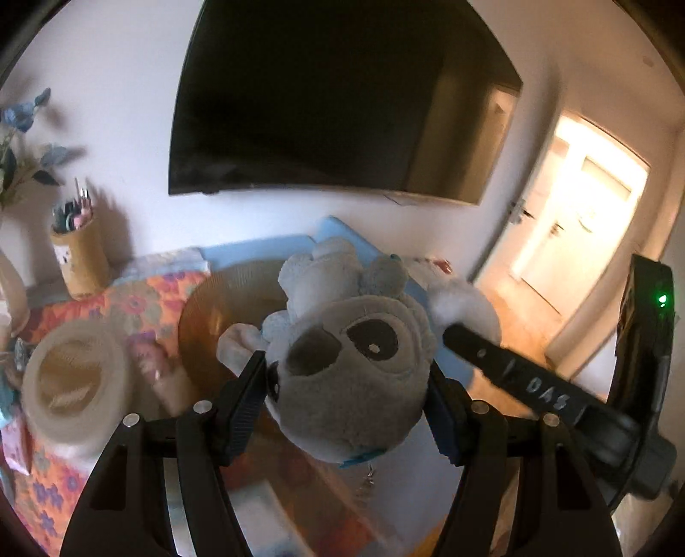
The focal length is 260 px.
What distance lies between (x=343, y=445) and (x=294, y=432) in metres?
0.018

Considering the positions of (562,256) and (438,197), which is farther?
(562,256)

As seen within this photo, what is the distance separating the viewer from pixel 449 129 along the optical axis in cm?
50.1

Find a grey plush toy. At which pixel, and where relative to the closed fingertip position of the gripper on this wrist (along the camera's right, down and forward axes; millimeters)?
(351, 369), offset (4, -8, -49)

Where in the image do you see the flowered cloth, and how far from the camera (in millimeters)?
(141, 300), 312 millimeters

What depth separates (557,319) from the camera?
2475 millimetres

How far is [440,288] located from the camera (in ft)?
0.598

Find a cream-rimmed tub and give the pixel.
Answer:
(72,386)

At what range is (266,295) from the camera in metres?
0.354

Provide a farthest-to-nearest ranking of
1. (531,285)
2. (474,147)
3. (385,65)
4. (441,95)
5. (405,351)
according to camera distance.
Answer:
(531,285) > (474,147) > (441,95) > (385,65) > (405,351)

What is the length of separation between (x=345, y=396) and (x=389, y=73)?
18.57 inches

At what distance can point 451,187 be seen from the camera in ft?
2.171

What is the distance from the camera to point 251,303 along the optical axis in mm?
330

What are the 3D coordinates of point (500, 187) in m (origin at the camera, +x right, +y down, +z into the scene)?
(0.818, -0.502, 1.088)

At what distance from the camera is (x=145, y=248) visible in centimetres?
38.4

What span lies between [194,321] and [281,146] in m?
0.260

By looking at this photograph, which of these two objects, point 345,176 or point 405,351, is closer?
point 405,351

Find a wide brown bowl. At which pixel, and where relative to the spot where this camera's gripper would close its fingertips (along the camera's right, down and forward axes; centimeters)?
(222, 317), offset (-13.5, 0.2, 15.2)

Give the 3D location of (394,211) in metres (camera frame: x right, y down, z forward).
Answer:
(0.167, -0.224, 0.753)

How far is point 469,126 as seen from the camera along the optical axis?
52.9 cm

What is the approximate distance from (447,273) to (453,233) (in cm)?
19.8
